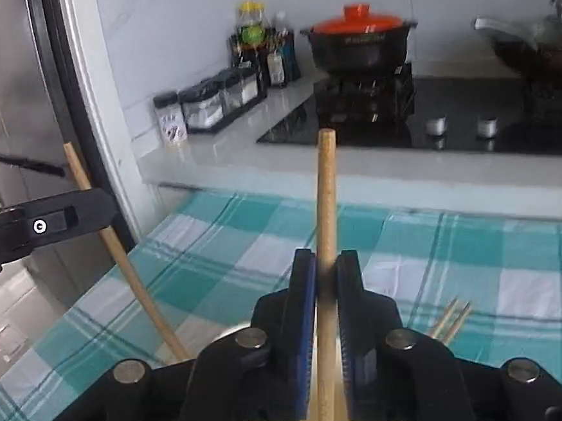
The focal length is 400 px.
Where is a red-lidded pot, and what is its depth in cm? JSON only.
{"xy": [357, 42], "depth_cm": 73.8}
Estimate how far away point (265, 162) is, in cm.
67.2
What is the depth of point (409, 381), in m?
0.069
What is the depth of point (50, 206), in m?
0.132
